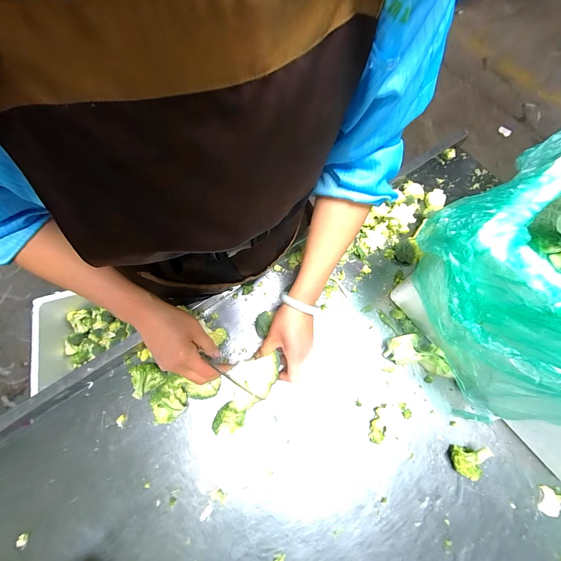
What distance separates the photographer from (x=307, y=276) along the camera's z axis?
0.383 metres

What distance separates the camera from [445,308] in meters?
0.358

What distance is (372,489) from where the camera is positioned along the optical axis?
16.22 inches

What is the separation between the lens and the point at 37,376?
0.890 meters

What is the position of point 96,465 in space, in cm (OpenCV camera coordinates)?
(-29.3, 29.4, 40.8)

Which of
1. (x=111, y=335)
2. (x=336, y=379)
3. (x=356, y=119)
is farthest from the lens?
(x=111, y=335)

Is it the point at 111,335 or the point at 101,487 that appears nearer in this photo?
the point at 101,487

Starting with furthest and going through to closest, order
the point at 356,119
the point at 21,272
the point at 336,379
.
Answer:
the point at 21,272
the point at 336,379
the point at 356,119

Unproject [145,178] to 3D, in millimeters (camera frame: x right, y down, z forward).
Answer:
(-94, -71, 179)

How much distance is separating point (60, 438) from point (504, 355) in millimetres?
658

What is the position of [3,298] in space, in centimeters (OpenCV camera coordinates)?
(-132.3, 8.8, 122.6)

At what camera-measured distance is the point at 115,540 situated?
0.378m

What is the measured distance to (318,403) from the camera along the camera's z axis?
45.8 cm

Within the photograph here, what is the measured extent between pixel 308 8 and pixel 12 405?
160.9cm

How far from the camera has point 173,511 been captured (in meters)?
0.388

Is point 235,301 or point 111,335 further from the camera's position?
point 111,335

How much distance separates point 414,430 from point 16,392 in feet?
5.027

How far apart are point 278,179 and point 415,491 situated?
51.8 cm

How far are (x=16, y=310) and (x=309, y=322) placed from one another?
5.066ft

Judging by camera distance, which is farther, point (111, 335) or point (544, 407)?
point (111, 335)

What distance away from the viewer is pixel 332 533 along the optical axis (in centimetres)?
39.2

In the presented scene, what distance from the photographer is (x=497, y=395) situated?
351 mm

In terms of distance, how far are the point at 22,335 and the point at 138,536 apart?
4.162 ft
